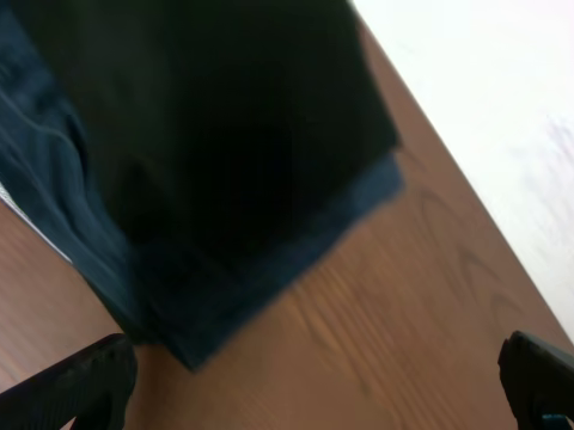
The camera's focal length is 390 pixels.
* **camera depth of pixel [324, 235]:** 28.8 cm.
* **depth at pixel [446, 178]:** 55.0 cm.
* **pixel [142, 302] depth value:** 25.8 cm.
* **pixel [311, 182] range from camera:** 26.4 cm.
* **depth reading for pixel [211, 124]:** 24.1 cm.
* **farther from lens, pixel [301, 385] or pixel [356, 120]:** Pixel [301, 385].
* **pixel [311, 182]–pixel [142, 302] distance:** 13.5 cm.
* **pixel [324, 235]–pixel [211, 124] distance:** 11.2 cm.
